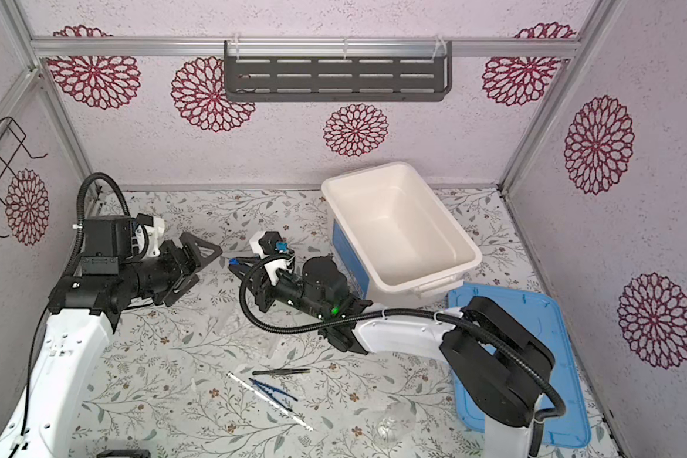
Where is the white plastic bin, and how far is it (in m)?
(400, 245), 1.117 m
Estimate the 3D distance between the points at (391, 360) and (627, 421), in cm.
47.0
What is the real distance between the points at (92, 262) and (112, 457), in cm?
30.4
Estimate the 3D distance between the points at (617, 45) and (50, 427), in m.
1.16
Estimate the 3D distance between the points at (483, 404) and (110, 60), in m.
0.98
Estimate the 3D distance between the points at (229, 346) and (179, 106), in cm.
59.3
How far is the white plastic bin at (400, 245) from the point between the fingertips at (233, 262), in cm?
49.4
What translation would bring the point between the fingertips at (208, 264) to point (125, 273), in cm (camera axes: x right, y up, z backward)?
-9.5, -0.2, 14.7
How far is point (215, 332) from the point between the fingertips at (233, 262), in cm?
22.1
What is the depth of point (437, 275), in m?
0.85
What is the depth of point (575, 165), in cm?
101.5
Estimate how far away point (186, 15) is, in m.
0.92
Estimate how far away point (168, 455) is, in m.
0.80
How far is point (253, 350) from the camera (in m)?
0.94
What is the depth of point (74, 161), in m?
1.17
